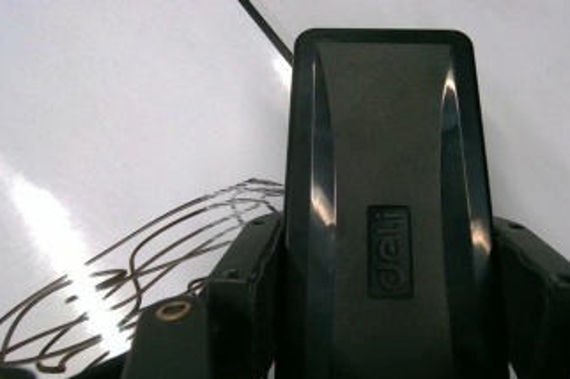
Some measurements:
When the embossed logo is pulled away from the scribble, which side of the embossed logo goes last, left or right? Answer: left
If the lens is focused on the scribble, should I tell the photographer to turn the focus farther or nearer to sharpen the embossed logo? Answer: nearer
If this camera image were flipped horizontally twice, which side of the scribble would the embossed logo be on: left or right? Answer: right
